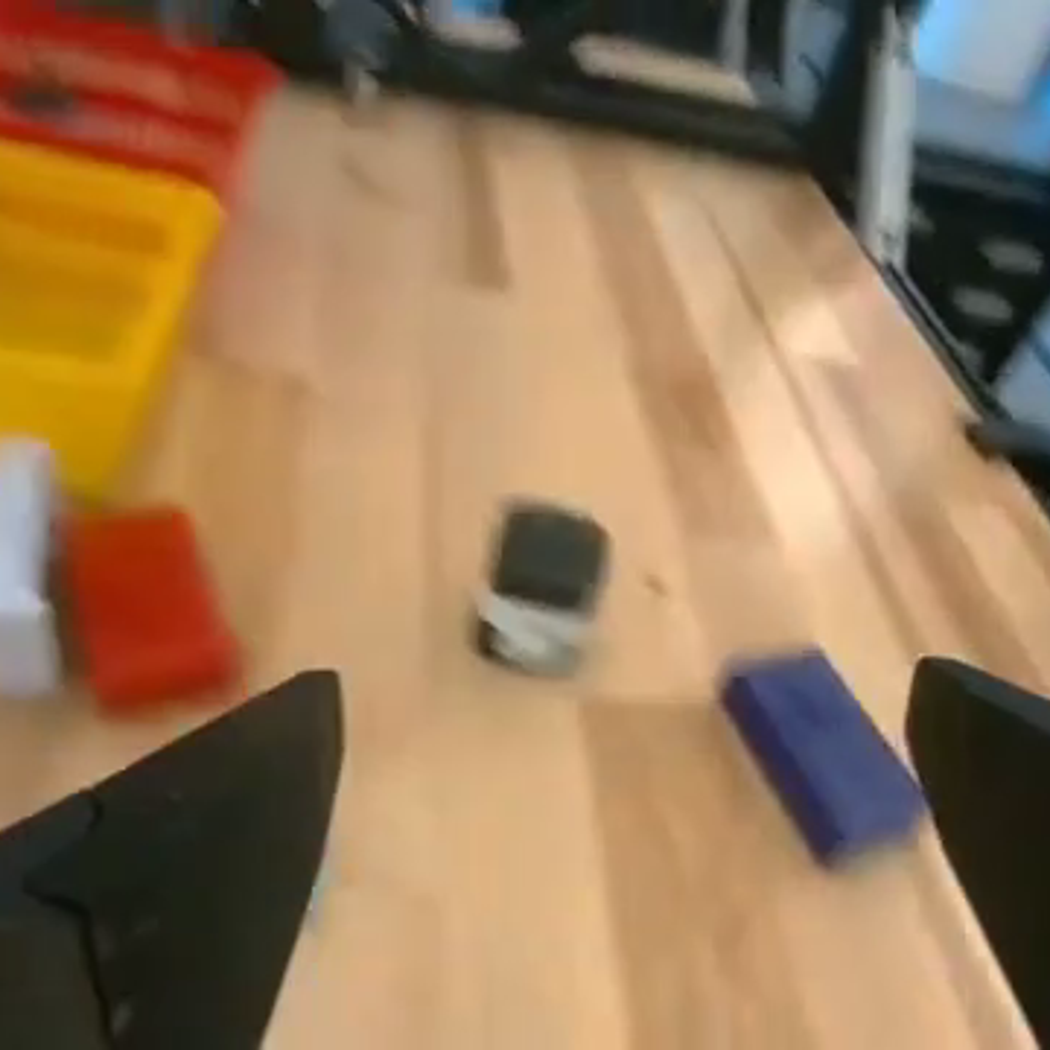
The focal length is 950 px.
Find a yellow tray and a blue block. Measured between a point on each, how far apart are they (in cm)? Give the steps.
Yellow tray: pixel (51, 243), depth ≈ 33.0 cm
Blue block: pixel (847, 788), depth ≈ 26.1 cm
Difference in the image plane ≈ 31.1 cm
Depth difference = 33.0 - 26.1 = 6.9 cm
Straight-line distance = sqrt(difference in the image plane^2 + depth difference^2) = sqrt(31.1^2 + 6.9^2) = 31.9 cm
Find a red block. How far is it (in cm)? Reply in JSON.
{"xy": [153, 637], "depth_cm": 24.3}
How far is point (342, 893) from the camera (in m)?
0.225
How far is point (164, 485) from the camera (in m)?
0.305
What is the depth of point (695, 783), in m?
0.271
